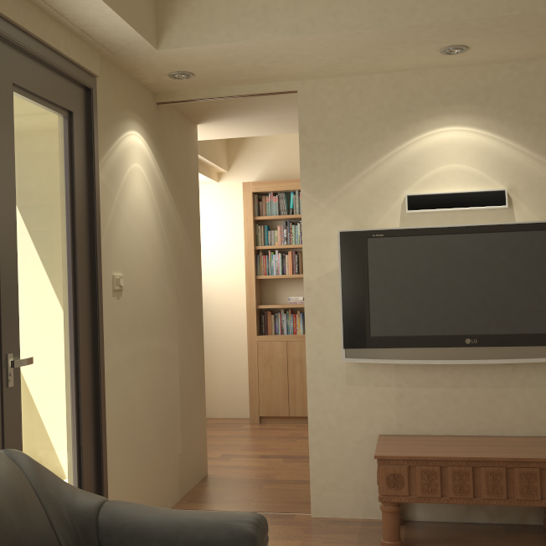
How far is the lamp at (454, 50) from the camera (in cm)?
393.7
